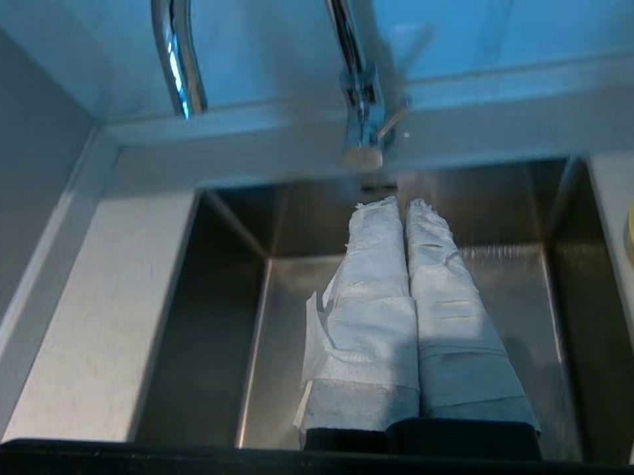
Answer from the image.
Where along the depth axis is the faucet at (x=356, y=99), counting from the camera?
roughly 19.0 inches
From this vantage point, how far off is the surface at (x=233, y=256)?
roughly 27.5 inches
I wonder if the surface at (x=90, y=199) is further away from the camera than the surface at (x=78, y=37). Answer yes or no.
yes
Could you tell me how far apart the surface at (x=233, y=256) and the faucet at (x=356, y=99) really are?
roughly 13.3 inches
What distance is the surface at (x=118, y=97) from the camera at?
roughly 25.7 inches
